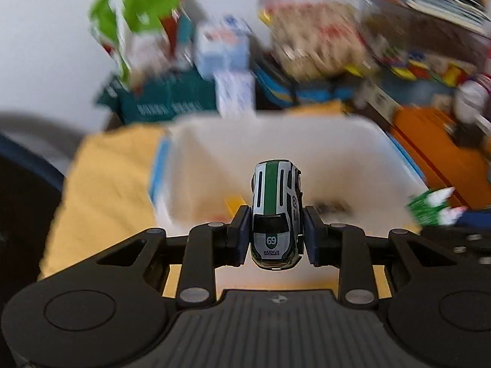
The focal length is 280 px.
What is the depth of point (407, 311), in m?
0.050
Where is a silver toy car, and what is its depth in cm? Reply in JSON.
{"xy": [276, 213], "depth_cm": 13.1}
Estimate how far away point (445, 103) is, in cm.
59.3
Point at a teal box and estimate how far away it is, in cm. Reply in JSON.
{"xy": [172, 100], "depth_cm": 52.2}
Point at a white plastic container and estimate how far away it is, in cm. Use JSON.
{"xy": [202, 153], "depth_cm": 34.4}
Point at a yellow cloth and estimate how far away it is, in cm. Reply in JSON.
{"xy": [104, 183], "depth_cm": 38.0}
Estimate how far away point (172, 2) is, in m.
0.467
